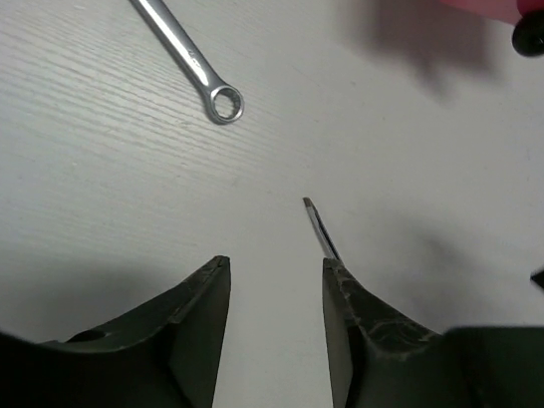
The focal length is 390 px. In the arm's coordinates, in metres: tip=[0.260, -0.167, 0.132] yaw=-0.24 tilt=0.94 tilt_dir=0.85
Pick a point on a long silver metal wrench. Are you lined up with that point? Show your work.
Long silver metal wrench: pixel (202, 82)
Where the gripper would land, going straight down: (183, 234)
Gap right in the image ≈ 0.011 m
Gap up in the image ≈ 0.094 m
Image right, in the arm's axes = (cos(yaw), sin(yaw)) = (cos(-0.24), sin(-0.24)) = (0.971, -0.238)
Image up, in the arm's axes = (-sin(yaw), cos(yaw)) = (0.238, 0.971)
Move = gap right * image right + gap up * image up = 0.011 * (0.971, -0.238) + 0.094 * (0.238, 0.971) = (0.033, 0.089) m
New position = tip + move = (0.260, -0.167) + (0.033, 0.089) = (0.293, -0.078) m
Length of the move = sqrt(0.033^2 + 0.089^2) = 0.095 m
Lined up (within 0.02 m)? 0.095 >= 0.02, so no
